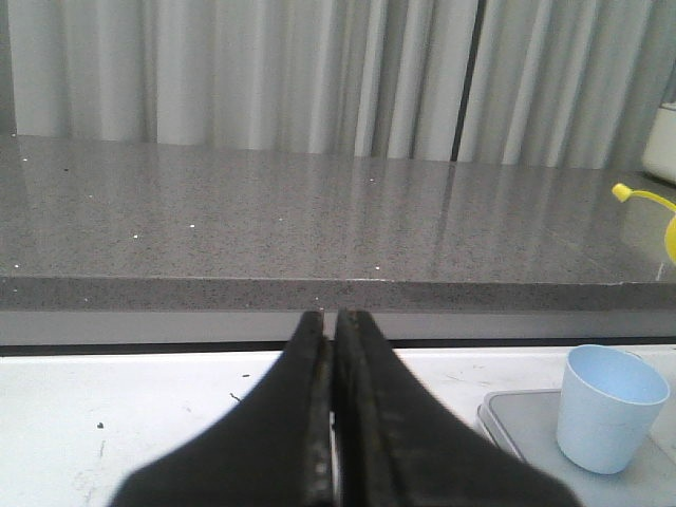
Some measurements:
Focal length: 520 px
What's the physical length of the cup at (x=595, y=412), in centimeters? It comes to about 10 cm.
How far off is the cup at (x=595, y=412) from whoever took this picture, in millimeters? It's about 404 mm away.
